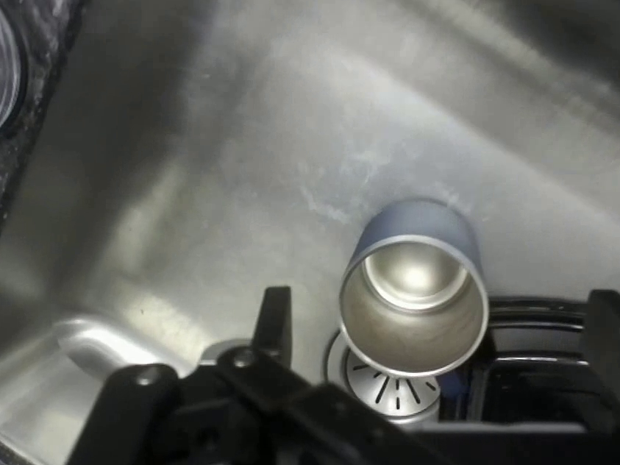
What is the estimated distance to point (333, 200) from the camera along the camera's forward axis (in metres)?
0.39

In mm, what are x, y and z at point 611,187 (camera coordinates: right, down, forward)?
(194, -29, 337)

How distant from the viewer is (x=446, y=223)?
1.126 ft

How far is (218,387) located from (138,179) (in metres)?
0.32

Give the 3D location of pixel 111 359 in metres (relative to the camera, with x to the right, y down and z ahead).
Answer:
(-0.161, 0.103, 0.448)

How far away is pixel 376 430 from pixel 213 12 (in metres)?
0.32

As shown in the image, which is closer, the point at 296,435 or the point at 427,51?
the point at 296,435

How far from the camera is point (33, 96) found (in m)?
0.30

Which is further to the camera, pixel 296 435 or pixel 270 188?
pixel 270 188

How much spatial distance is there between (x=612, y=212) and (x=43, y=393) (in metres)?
0.42

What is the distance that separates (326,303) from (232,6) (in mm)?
214

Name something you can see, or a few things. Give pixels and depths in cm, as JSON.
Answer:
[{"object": "cup", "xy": [415, 306], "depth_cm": 38.5}]

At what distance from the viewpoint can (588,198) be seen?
0.34 meters

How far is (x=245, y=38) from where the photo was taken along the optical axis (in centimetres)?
35.7

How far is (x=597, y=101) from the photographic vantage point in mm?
330

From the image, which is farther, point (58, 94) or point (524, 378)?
point (524, 378)

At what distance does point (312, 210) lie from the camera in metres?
0.39

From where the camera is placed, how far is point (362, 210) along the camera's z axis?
38.3 centimetres
